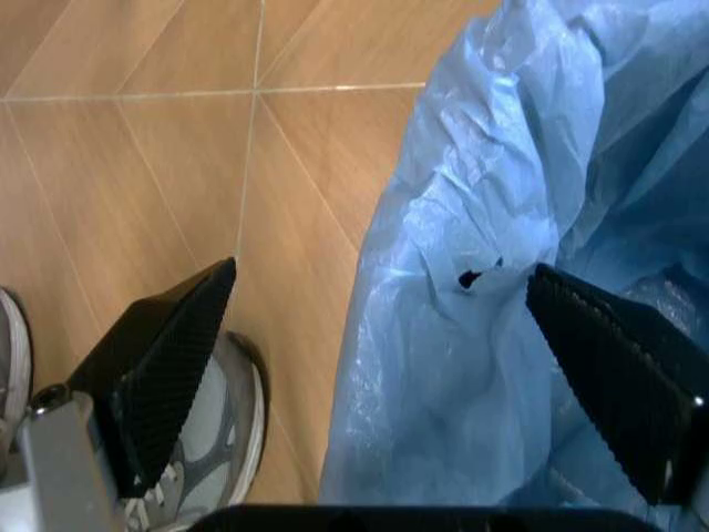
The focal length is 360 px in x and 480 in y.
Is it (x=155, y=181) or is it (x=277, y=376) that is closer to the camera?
(x=277, y=376)

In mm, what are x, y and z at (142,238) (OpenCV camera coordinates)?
(-244, -22, 406)

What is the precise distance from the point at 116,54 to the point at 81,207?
0.486 feet

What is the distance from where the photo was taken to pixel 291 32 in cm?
37.4

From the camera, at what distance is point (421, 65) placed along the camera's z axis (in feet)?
1.103

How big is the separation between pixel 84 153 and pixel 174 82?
142mm

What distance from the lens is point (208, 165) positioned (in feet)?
1.277

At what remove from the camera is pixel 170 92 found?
410mm

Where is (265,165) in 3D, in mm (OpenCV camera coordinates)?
(-93, -77, 371)

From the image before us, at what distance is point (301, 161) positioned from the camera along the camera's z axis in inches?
14.21

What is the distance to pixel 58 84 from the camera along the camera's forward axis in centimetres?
45.9

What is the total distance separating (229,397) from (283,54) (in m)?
0.263

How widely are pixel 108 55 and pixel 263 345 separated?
344 millimetres

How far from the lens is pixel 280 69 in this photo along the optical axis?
37.4 cm

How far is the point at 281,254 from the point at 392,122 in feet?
0.477

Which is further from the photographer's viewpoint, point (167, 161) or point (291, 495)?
point (167, 161)

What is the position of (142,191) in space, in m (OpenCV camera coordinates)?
(-0.247, -0.064, 0.411)

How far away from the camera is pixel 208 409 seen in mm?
314

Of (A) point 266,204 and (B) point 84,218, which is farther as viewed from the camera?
(B) point 84,218

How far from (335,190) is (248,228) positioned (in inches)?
3.85

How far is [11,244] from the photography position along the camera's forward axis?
18.11 inches
